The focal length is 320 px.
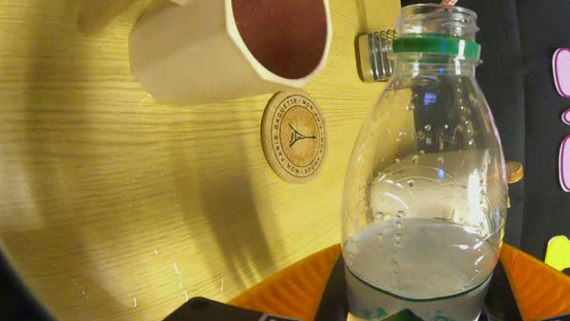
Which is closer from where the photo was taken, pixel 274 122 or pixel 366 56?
pixel 274 122

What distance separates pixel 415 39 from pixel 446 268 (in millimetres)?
87

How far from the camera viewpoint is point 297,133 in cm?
29.7

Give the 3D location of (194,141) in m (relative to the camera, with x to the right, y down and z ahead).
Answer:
(-0.064, -0.012, 0.215)

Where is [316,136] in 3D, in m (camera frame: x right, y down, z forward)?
(0.032, -0.028, 0.317)

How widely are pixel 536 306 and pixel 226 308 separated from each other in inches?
3.84

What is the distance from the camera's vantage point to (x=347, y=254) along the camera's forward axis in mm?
113

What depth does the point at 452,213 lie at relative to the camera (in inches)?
3.39

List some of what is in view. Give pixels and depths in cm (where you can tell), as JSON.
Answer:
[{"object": "clear plastic bottle", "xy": [422, 177]}, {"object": "round wooden coaster", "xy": [294, 136], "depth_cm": 29.2}, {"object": "cream wooden cup", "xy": [230, 24]}, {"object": "table", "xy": [86, 158]}]

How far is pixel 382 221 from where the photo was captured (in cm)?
9.7

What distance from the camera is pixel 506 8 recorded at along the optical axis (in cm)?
46.0

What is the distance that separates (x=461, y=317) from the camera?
3.65 inches

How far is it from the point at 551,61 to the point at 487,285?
2.081 ft

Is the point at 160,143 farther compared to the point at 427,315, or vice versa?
the point at 160,143

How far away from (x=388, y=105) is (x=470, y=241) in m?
0.058

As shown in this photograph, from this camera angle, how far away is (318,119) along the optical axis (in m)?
0.322

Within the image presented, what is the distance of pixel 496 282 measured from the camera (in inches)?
3.56

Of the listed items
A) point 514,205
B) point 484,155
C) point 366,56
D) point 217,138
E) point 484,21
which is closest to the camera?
point 484,155
